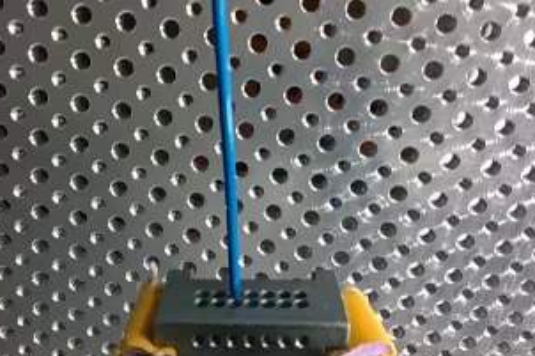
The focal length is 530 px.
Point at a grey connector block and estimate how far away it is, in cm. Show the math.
Position in the image: (286, 323)
Endpoints: (158, 314), (344, 314)
Size in the image = 344 - 158 = 186 px
Actual size ≈ 4.0 cm
Distance from the camera = focal length · actual size / size in the image = 530 · 4.0 / 186 = 11.4 cm
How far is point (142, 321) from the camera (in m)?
0.122
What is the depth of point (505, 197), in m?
0.266
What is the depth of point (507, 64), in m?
0.241
